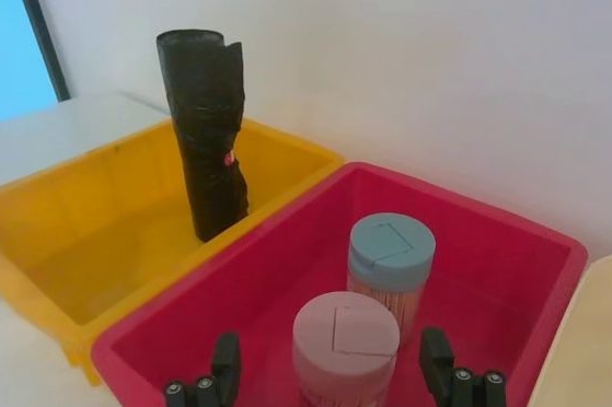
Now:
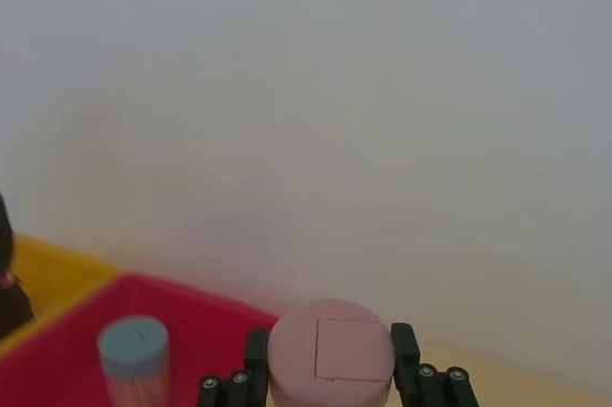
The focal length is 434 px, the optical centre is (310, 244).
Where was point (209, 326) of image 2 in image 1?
[458, 236]
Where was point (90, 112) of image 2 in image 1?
out of view
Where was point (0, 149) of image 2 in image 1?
[210, 19]
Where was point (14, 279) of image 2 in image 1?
[235, 161]
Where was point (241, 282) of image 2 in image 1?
[488, 187]
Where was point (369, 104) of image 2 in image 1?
out of view
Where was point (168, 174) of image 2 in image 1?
[415, 37]
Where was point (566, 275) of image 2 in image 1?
out of view
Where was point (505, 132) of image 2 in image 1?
out of view
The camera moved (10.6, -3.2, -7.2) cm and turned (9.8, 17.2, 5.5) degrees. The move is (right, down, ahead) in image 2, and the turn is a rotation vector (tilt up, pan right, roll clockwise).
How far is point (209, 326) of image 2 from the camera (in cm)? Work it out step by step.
Same point in image 1: (458, 236)
Lens distortion: small
Without the rotation = (458, 236) rotated by (-9.8, -17.2, -5.5) degrees = (325, 302)
Disparity in x = 325 − 209 = 116 px
Pixels from centre = 325 − 310 = 15 px
Depth = (focal length × move right − pixels from centre × move ahead) ÷ disparity = (434 × 10.6 − 15 × (-7.2)) ÷ 116 = (4600.4 − (-108)) ÷ 116 = 4708.4 ÷ 116 = 40.6 cm
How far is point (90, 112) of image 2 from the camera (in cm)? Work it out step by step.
Same point in image 1: out of view, so can't triangulate
Depth by eye ≈ 43.4 cm
